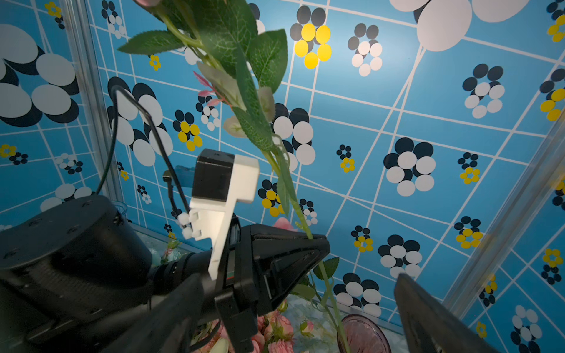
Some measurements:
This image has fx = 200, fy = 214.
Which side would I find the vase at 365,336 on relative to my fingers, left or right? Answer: Right
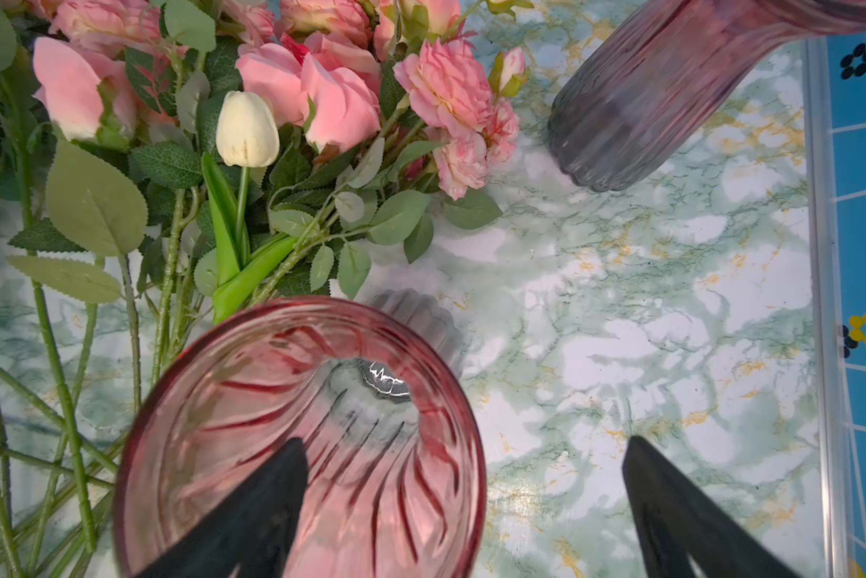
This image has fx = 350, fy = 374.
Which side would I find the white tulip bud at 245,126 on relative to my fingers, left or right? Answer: Left
